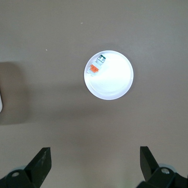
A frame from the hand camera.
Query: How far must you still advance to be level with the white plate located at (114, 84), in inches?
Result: 16.9 inches
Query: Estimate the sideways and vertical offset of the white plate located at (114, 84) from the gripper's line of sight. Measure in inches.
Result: 2.0 inches right and 1.9 inches up
